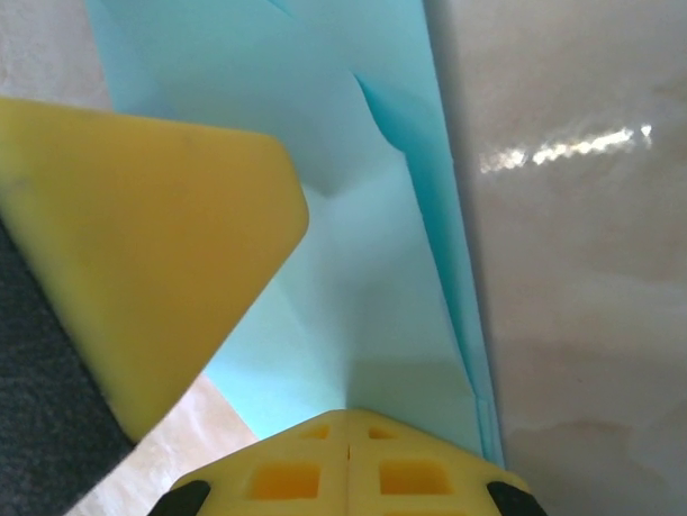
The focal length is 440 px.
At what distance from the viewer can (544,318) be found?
62 mm

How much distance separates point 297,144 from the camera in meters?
0.081

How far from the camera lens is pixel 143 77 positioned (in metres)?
0.106

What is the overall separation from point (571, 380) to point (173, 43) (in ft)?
0.325

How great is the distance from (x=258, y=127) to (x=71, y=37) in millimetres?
78

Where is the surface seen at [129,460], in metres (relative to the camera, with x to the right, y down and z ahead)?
(-0.097, 0.092, 0.198)

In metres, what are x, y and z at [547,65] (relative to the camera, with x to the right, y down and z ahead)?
(0.025, -0.023, 0.053)

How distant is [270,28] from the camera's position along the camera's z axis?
0.077 metres

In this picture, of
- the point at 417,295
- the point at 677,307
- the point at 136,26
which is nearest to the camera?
the point at 677,307

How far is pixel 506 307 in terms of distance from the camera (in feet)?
0.214

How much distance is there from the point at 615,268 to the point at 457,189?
0.023 metres

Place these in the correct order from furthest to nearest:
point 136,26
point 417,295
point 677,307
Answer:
point 136,26 → point 417,295 → point 677,307

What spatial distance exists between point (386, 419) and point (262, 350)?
3.8cm

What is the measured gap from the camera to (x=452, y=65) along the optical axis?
0.198 feet

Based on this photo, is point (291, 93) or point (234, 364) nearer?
point (291, 93)

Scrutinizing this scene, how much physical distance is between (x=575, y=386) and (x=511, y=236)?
23 millimetres

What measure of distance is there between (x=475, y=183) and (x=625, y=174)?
0.061ft

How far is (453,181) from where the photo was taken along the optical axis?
0.211 ft

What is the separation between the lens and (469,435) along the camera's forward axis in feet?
0.248

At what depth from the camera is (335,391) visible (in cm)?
9.5

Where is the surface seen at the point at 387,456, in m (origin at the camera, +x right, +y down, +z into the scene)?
(0.007, 0.032, 0.069)

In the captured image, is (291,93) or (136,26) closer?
(291,93)
